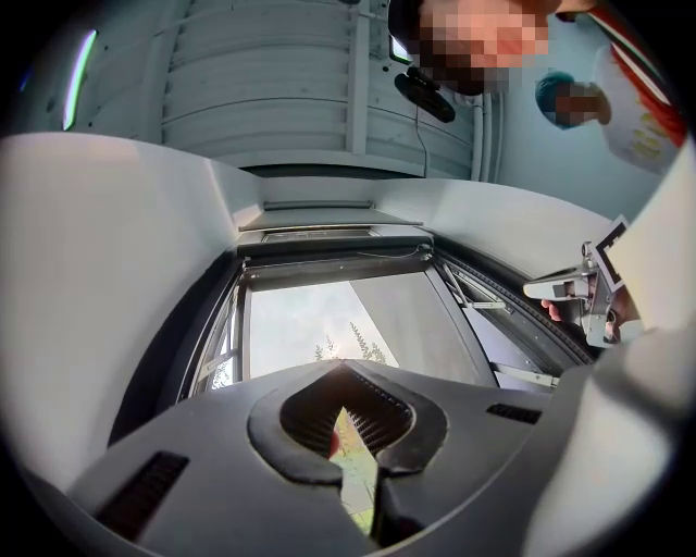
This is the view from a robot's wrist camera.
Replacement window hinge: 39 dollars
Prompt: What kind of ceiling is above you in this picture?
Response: A pale, panelled ceiling with beams

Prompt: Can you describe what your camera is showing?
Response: A fisheye view shows a window-like opening with a dark frame below a panelled ceiling, with two people at the upper right and a dark gripper part in the foreground.

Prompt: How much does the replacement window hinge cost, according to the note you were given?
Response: 39 dollars

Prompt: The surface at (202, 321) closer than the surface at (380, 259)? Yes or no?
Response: yes

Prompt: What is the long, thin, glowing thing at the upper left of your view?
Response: It is a strip light on the ceiling.

